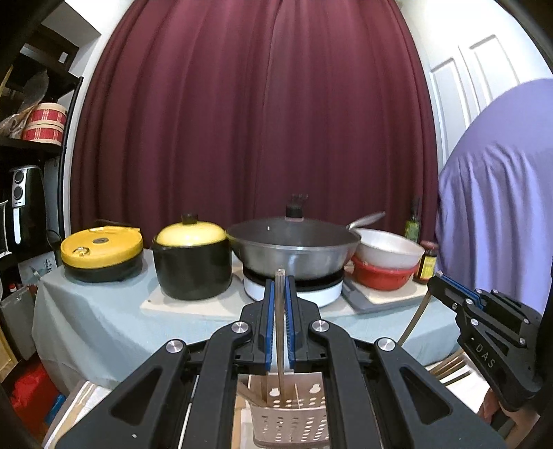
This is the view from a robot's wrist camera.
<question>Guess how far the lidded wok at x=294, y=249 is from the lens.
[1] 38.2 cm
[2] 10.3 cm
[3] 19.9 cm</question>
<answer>1</answer>
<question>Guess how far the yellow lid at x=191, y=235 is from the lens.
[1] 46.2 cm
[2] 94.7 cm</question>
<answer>1</answer>
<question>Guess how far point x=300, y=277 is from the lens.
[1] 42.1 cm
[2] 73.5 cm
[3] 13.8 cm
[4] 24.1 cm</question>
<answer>1</answer>
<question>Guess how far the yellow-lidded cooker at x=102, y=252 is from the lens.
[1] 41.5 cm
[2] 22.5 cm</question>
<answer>1</answer>
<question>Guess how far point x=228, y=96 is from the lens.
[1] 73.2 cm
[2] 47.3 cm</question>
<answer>1</answer>
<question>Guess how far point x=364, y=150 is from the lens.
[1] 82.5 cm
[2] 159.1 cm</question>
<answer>1</answer>
